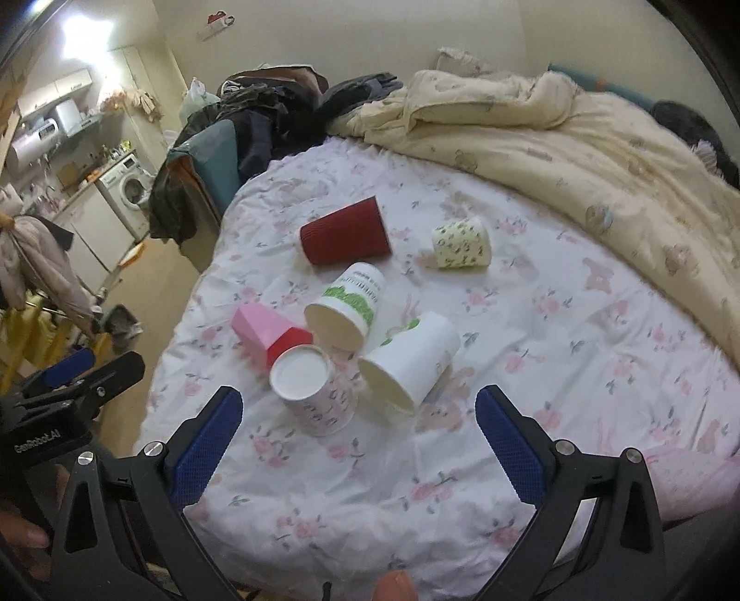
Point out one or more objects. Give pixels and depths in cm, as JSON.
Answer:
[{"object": "white cup", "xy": [410, 360], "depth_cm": 22.8}, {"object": "small patterned cup", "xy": [462, 244], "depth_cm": 32.8}, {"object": "floral paper cup", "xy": [314, 392], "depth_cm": 21.5}, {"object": "pink faceted cup", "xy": [266, 330], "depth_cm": 28.4}, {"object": "red ribbed cup", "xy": [345, 237], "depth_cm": 36.9}, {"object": "green-print cup", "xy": [346, 305], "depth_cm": 27.9}]

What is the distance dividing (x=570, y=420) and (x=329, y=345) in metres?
0.27

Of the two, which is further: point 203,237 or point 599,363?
point 203,237

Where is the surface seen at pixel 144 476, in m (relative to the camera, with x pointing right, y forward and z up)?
(-0.059, 0.051, -0.047)

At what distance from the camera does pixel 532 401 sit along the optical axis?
22.3 centimetres

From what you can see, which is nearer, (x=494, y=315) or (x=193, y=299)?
(x=494, y=315)

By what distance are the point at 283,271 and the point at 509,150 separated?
0.46 metres

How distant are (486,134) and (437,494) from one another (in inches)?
23.64

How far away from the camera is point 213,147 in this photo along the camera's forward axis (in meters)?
0.55

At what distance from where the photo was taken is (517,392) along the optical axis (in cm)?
23.6

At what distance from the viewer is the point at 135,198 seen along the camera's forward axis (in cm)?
199.6

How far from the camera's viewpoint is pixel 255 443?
25.6cm

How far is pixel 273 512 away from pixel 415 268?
334 millimetres

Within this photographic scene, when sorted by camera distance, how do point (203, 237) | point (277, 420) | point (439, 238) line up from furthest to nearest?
point (203, 237)
point (439, 238)
point (277, 420)

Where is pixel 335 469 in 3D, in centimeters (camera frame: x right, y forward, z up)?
(-2.2, 22.9, -14.6)

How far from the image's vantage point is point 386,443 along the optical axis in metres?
0.24

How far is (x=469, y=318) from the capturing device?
1.009ft

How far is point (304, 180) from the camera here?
0.63 metres
